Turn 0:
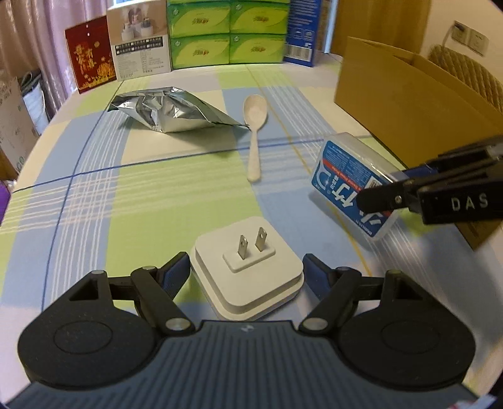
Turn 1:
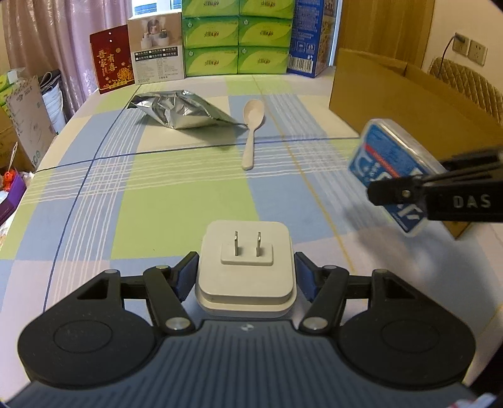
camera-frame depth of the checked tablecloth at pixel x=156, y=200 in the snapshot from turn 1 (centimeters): 24.6
